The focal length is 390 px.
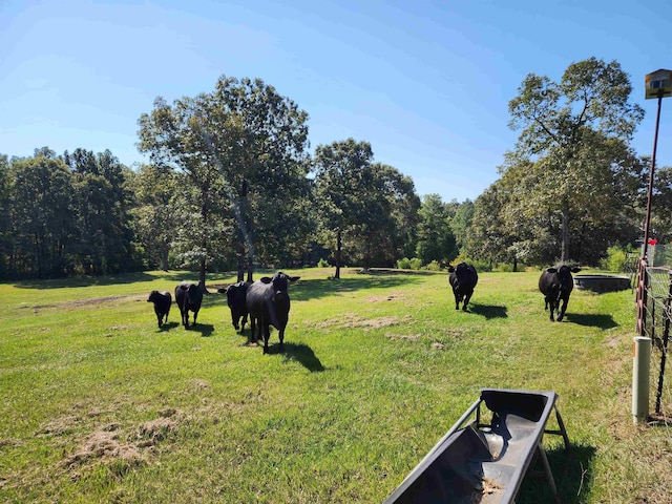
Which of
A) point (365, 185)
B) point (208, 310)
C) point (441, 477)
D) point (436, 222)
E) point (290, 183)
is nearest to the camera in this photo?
point (441, 477)

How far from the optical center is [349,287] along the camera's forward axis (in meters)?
29.2

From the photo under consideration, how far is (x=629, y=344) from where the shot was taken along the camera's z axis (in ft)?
28.0

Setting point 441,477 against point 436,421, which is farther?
point 436,421

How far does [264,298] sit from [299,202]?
25.5 m

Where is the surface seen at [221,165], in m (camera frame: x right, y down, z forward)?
(-8.38, -6.31, 28.20)

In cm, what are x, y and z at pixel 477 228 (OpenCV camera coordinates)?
(1533, -256, 4200)

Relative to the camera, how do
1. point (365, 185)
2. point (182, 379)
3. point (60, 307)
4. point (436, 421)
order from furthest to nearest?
point (365, 185) > point (60, 307) > point (182, 379) > point (436, 421)

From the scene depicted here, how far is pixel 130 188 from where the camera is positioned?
1831 inches

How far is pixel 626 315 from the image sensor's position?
11.2 m

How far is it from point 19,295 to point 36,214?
17.6 metres

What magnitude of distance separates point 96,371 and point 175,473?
6190 millimetres

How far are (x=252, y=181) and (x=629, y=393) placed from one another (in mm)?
28914

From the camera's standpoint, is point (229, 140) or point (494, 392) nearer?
point (494, 392)

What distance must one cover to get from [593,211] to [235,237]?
72.4 feet

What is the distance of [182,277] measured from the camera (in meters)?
46.4

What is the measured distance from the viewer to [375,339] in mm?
11586

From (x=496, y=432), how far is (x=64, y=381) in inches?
374

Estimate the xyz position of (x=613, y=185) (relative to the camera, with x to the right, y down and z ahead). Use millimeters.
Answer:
(13716, -3293, 19109)

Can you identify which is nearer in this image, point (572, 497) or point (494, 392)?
point (572, 497)

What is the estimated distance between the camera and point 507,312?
13.8 metres

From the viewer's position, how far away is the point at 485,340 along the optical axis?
1091 cm

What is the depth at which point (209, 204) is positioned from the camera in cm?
2948
